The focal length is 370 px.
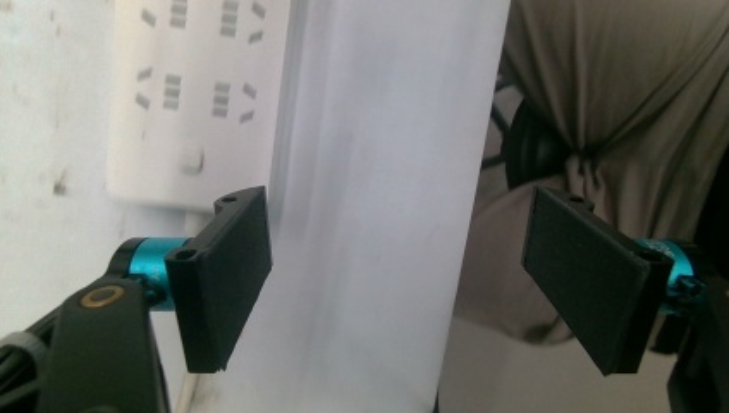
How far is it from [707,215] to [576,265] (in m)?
0.39

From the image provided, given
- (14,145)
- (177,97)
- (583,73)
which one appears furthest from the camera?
(583,73)

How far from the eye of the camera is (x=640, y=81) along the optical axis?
0.37 metres

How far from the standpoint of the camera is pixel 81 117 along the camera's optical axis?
21.7 cm

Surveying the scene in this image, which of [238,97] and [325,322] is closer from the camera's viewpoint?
[238,97]

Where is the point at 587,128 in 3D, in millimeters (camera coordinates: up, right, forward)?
(92, 260, 434)

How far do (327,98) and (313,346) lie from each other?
0.17m

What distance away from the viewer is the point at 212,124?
0.654ft

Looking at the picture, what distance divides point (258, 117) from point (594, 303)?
0.575 feet

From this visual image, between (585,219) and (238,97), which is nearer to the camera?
(585,219)

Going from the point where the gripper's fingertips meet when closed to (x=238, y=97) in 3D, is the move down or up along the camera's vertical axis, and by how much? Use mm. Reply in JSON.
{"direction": "up", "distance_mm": 66}

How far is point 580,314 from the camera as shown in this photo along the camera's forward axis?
0.09 meters

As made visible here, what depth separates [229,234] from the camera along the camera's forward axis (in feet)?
0.28

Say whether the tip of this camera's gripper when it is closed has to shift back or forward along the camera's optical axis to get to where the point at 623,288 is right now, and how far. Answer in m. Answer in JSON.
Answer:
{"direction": "back", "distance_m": 0.040}

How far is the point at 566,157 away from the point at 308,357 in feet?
1.36

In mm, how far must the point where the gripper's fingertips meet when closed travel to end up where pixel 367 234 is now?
135

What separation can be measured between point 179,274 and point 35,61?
0.23 meters

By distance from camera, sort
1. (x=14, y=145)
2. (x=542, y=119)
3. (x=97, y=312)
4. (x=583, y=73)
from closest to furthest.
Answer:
1. (x=97, y=312)
2. (x=14, y=145)
3. (x=583, y=73)
4. (x=542, y=119)

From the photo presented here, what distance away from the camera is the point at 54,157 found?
0.22 metres

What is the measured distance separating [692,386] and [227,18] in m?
0.22

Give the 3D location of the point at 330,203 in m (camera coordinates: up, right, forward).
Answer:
(0.002, -0.022, 0.242)

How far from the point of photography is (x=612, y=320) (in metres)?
0.08

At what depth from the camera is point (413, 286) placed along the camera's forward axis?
0.842 ft

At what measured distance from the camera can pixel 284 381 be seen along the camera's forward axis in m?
0.26

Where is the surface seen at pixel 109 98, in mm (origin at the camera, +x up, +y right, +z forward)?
(63, -150, 218)

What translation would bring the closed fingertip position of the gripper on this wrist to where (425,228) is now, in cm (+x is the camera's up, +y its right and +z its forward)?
(-0.7, 3.1, 13.8)
